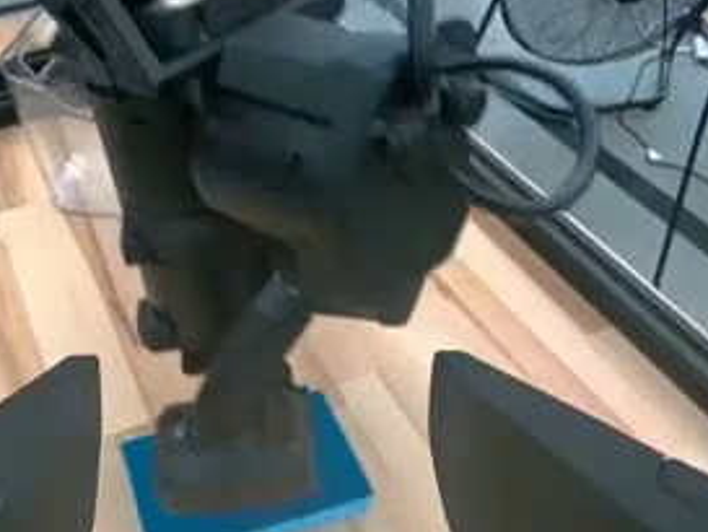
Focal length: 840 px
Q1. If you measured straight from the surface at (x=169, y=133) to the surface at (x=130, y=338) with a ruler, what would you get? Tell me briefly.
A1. 0.222 m or so.

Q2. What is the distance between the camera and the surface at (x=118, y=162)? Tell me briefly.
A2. Close to 0.278 m.

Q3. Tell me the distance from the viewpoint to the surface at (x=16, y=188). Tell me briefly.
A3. Close to 0.554 m.

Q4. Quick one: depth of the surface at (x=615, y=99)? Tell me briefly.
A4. Approximately 2.211 m.

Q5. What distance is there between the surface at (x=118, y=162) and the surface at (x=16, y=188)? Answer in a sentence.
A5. I get 0.317 m.

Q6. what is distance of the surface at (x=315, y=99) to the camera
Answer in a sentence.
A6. It's 0.226 m away.

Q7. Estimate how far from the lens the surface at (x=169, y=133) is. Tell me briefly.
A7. Roughly 0.267 m.

